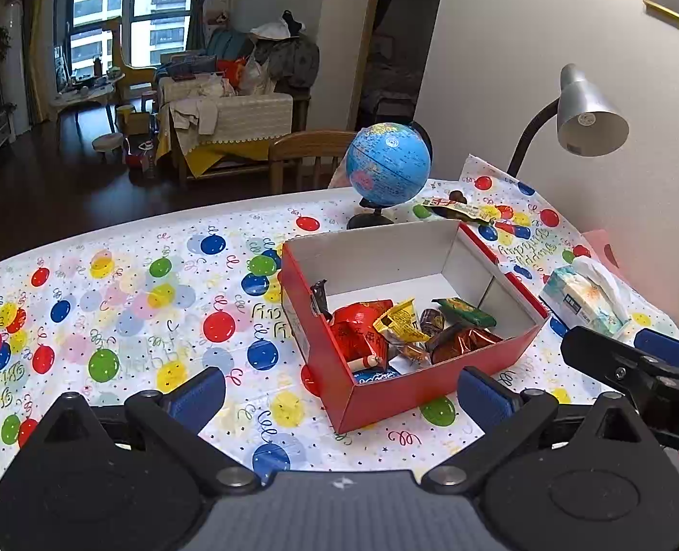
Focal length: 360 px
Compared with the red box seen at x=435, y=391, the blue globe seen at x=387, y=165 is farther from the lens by 14 cm.
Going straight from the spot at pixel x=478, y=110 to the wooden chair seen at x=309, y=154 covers 57 cm.
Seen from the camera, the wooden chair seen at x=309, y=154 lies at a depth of 100 cm.
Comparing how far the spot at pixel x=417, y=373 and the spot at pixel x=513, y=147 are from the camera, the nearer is the spot at pixel x=417, y=373.
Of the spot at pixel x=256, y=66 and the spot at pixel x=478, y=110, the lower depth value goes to the spot at pixel x=478, y=110.
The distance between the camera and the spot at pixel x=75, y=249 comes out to 53 cm.
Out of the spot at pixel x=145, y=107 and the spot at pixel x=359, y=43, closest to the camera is the spot at pixel x=359, y=43.
